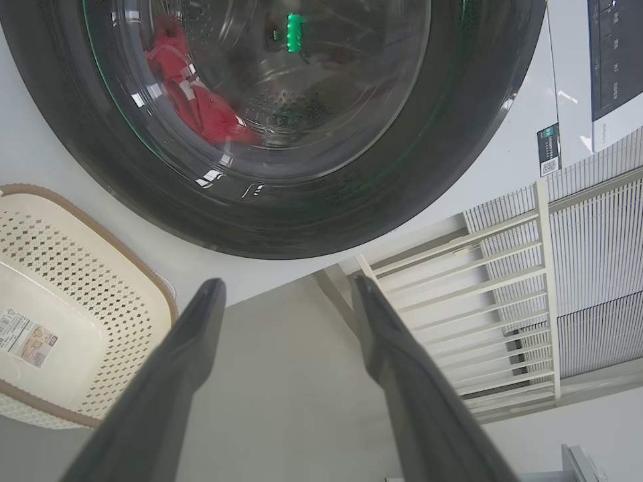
Q: What's the camera's distance to the white slatted railing near (494, 301), in inches?
A: About 78.5 inches from the camera.
Q: How much farther away does the point at (307, 422) sit than the point at (254, 212), in inches?
A: Estimated 24.2 inches.
Q: Which is closer: the point at (461, 291), the point at (84, 258)?
A: Going with the point at (84, 258).
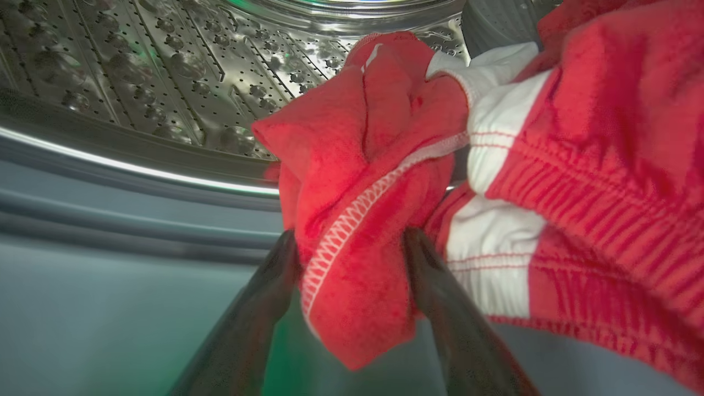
Q: What's the camera's distance to the point at (128, 350), in inches?
A: About 3.4 inches from the camera.
